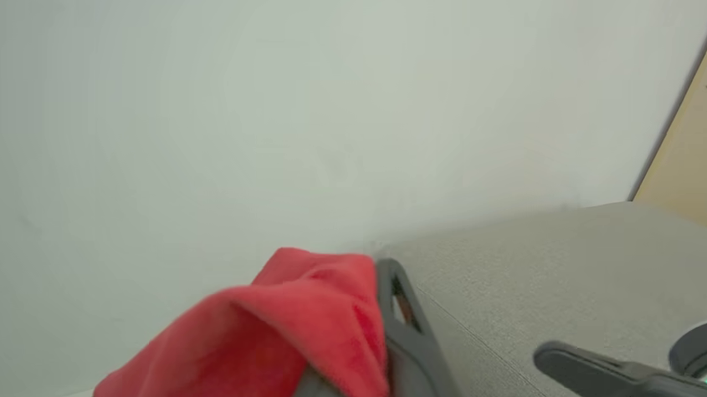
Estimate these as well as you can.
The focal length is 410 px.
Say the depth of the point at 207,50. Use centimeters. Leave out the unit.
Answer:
52.9
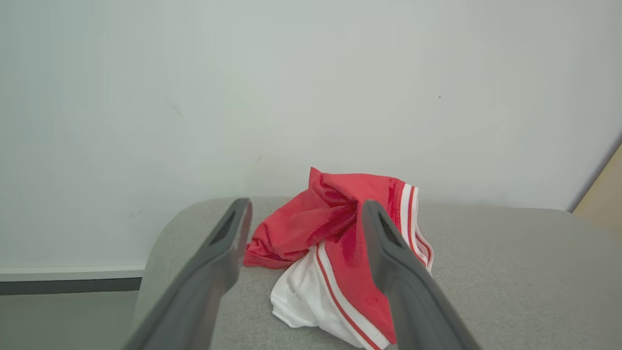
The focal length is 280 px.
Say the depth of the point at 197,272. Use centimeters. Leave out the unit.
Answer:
7.4
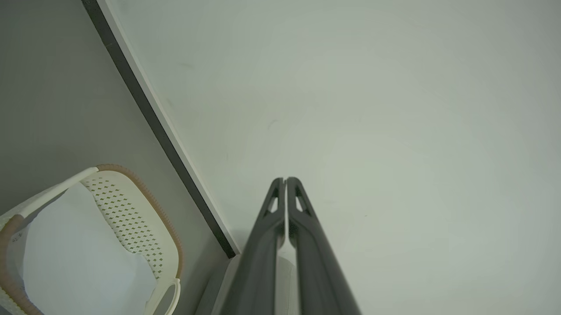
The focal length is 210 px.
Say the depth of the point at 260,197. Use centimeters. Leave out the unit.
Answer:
75.0
